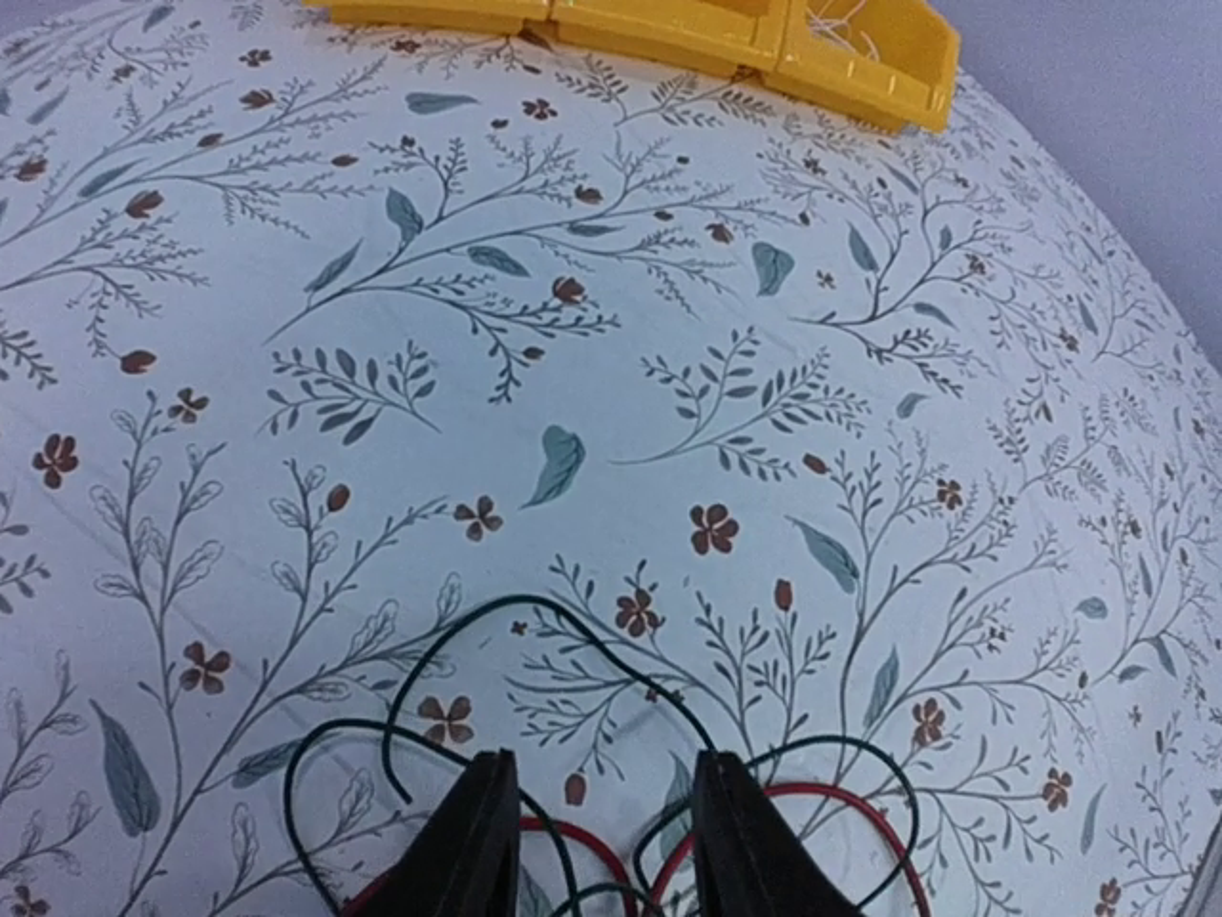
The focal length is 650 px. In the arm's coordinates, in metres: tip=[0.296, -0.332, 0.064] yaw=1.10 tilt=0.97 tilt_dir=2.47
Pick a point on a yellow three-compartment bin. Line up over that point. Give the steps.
Yellow three-compartment bin: at (888, 86)
Spot straight below the gripper: (538, 777)
Offset right in the image ~ 0.174 m
Offset up in the image ~ 0.331 m
Image right, in the arm's axes = (cos(yaw), sin(yaw)) = (cos(1.10), sin(1.10)) = (0.454, 0.891)
Image up, in the arm's axes = (-sin(yaw), cos(yaw)) = (-0.891, 0.454)
Move = offset right * image right + offset up * image up = 0.174 * (0.454, 0.891) + 0.331 * (-0.891, 0.454) = (-0.216, 0.305) m
Target = tip + move = (0.296, -0.332) + (-0.216, 0.305) = (0.080, -0.027) m
Length of the move = sqrt((-0.216)**2 + 0.305**2) = 0.374 m
Already lined up (within 0.02 m)? 0.374 >= 0.02, so no
